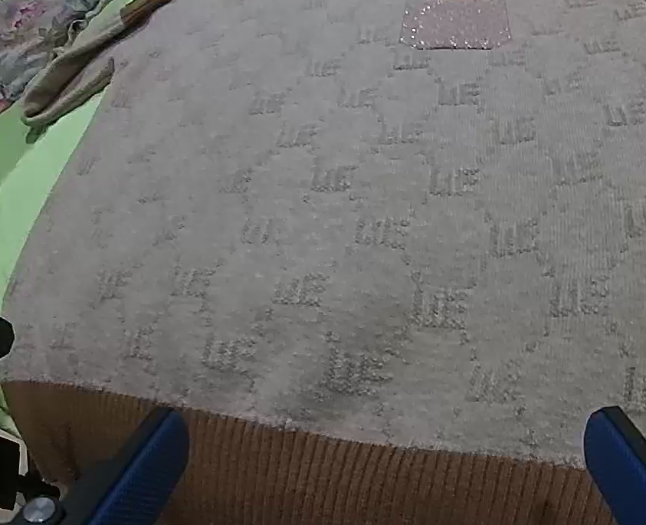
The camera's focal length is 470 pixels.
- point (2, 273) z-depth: 34.0cm.
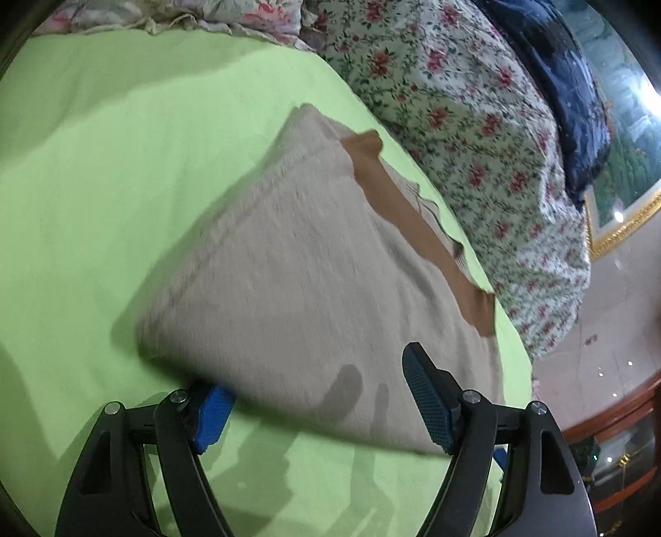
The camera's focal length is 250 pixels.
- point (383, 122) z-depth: 39.7cm.
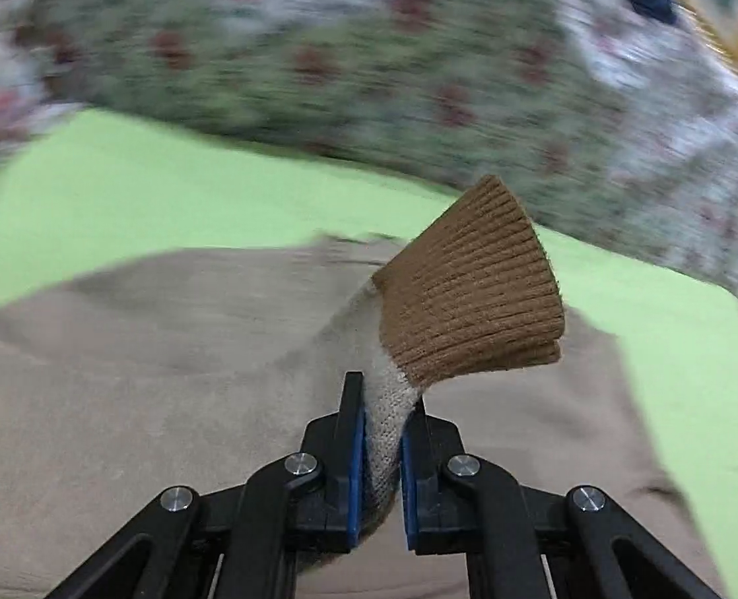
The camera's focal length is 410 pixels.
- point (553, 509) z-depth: 6.6cm.
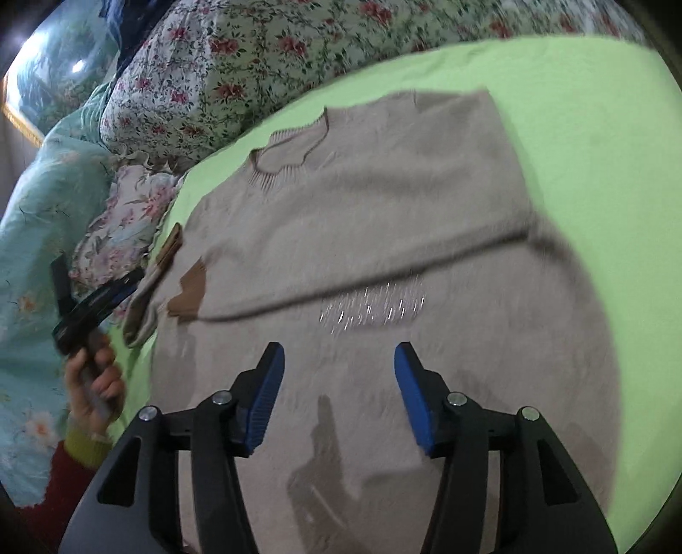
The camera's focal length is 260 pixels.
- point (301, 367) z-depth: 18.4cm.
